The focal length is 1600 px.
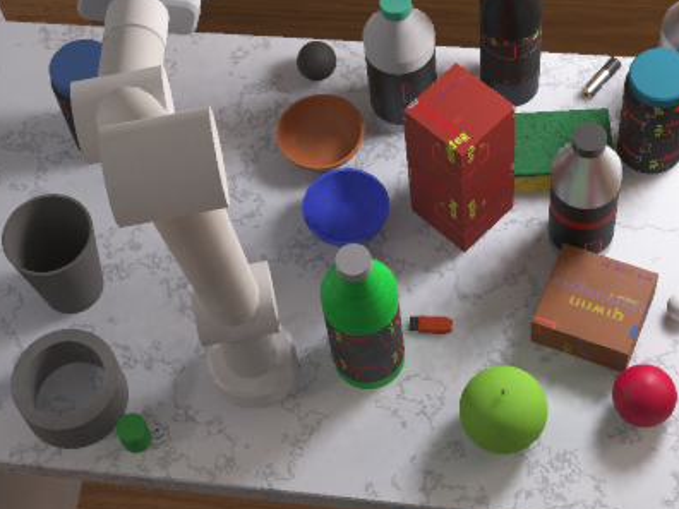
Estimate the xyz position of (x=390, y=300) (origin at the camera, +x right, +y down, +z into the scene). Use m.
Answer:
(0.044, 0.040, 1.387)

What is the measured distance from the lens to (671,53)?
4.899ft

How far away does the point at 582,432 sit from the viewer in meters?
1.467

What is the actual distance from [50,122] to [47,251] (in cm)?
17.7

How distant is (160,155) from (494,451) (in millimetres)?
588

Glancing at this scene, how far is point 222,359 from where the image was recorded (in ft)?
4.898

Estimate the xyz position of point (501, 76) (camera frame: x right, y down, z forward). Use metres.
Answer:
(0.161, -0.177, 1.592)

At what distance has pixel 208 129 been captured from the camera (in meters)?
0.954

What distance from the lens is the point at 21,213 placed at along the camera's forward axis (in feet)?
4.947

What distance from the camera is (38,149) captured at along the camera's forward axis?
166.3 centimetres

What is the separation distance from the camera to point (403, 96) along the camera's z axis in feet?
5.168

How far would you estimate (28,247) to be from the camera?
1539mm

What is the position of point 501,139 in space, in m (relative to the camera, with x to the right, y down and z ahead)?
(0.146, -0.104, 1.449)

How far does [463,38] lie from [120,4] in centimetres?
90.9

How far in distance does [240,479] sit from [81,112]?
0.453m

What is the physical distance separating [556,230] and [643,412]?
0.196 m

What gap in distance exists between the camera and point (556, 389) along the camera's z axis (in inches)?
58.61

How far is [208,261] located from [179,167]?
193mm
